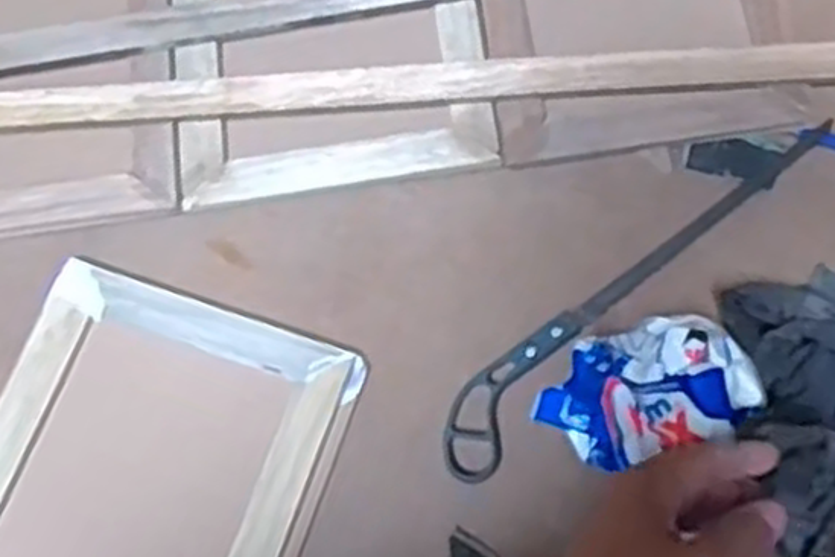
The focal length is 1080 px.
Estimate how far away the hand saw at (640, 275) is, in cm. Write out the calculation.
Endpoints: (827, 119), (464, 484)
Physical size ≈ 32.7 cm
Size in the image = √((827 − 464)² + (484 − 119)²) = 515 px
Depth = focal length × physical size ÷ size in the image = 1080 × 32.7 ÷ 515 = 68.6 cm
